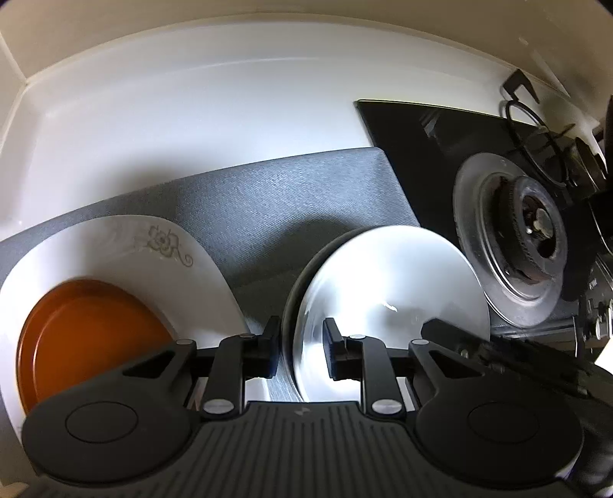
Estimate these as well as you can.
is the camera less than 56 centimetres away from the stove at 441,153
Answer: Yes.
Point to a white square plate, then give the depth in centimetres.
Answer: White square plate not visible.
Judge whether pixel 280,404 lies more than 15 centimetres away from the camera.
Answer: No.
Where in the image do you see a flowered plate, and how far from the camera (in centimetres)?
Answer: 153,245, 15 centimetres
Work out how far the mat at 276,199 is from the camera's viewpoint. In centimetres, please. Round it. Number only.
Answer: 22
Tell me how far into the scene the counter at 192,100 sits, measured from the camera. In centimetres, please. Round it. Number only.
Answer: 23
